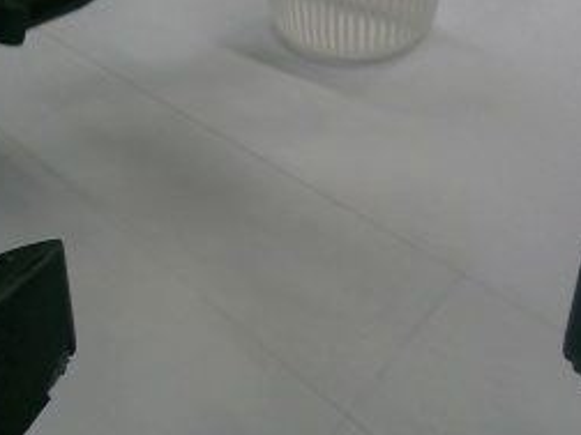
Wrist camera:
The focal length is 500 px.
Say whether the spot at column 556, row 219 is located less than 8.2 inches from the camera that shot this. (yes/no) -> no
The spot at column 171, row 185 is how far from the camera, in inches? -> approximately 12.3 inches
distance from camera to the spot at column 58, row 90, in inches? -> approximately 15.3 inches
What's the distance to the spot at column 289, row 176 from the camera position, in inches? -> approximately 12.1 inches
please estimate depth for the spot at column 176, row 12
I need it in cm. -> approximately 44.3 centimeters
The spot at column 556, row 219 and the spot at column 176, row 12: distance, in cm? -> approximately 34.9 centimeters
